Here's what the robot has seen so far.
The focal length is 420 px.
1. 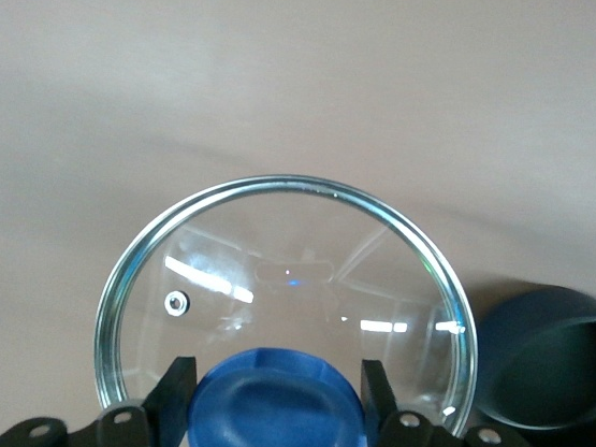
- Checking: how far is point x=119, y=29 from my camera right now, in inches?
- 15.3 in
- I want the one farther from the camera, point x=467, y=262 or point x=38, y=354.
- point x=38, y=354
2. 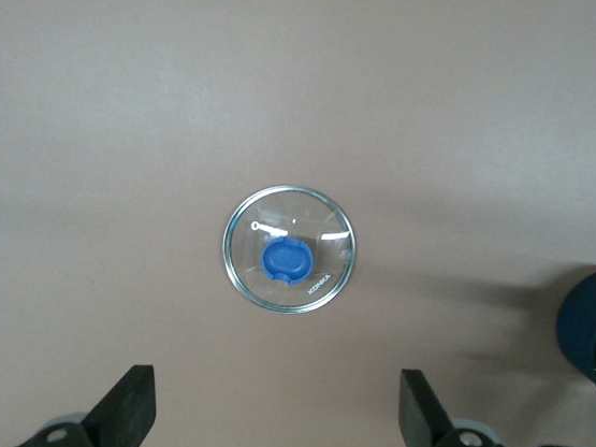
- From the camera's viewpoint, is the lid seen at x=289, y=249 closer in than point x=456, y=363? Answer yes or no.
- yes
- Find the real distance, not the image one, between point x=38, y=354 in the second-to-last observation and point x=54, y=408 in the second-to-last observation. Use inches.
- 2.8 in
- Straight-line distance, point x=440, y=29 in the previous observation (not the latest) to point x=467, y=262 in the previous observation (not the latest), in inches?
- 8.1 in
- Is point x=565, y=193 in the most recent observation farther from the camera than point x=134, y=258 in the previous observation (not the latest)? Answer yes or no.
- yes
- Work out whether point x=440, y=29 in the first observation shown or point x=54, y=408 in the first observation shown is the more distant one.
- point x=54, y=408 in the first observation shown
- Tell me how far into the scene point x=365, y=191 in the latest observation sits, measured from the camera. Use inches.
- 21.1 in
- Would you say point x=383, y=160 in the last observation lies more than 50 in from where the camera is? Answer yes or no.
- no
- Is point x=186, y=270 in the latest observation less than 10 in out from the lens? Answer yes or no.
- no
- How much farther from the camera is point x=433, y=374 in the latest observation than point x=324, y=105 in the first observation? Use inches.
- 7.8 in
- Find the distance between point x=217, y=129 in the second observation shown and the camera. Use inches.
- 20.8 in
